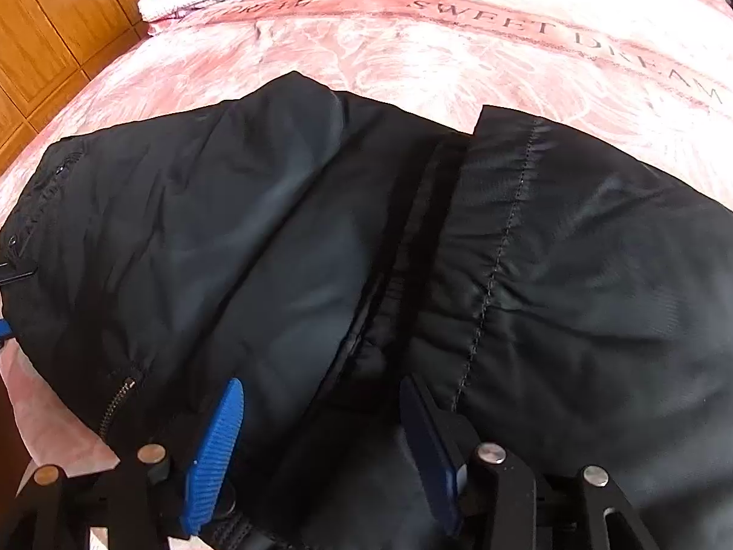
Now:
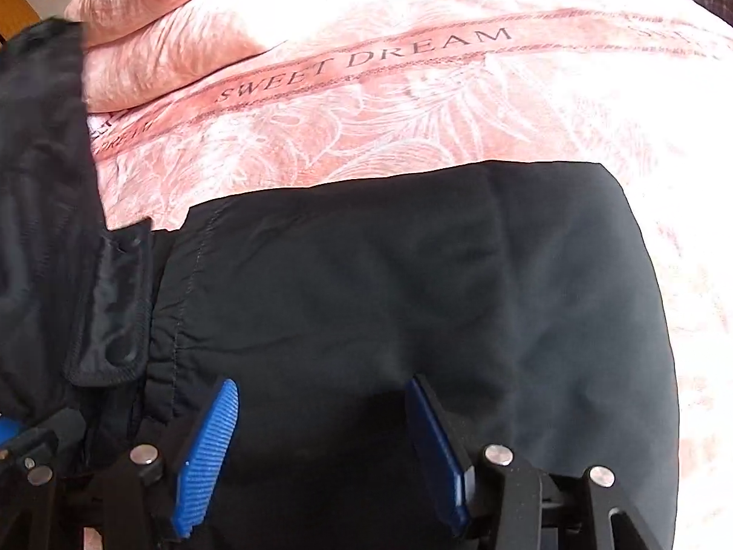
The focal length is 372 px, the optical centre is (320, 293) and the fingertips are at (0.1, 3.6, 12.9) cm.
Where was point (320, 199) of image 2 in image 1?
[666, 182]
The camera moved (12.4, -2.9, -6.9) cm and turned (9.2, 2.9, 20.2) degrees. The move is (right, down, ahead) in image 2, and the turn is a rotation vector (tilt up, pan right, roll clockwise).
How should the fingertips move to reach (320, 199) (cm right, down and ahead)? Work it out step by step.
Match in image 1: (666, 182)
Lens distortion: too large to triangulate
Depth by eye: about 18.3 cm
Right of the camera = (x - centre x) * depth / focal length = (320 - 320) * 18.3 / 372 = 0.0 cm
Down from the camera = (y - centre y) * depth / focal length = (199 - 293) * 18.3 / 372 = -4.6 cm
Offset = (right, down, depth) - fingertips = (0.0, -4.6, 18.3) - (0.1, 3.6, 12.9) = (-0.1, -8.2, 5.4) cm
Between the fingers? no
